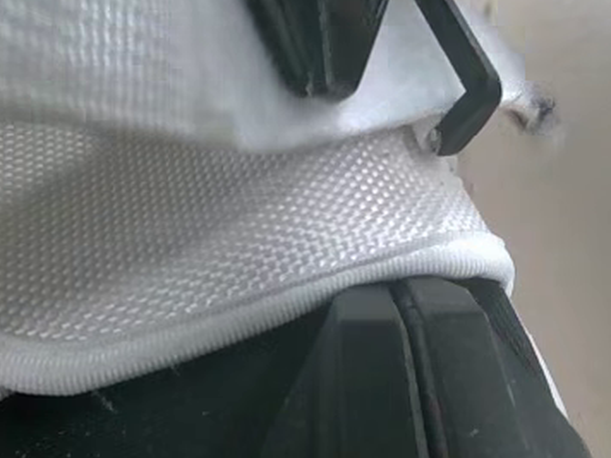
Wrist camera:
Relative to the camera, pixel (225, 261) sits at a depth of 3.6 in.
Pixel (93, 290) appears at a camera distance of 3.7 in.
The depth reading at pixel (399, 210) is 3.6 in.
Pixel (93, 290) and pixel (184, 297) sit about 0.5 in from each other.
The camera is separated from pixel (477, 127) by 3.9 in.
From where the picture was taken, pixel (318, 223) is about 3.5 in away.
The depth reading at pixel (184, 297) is 3.6 in.
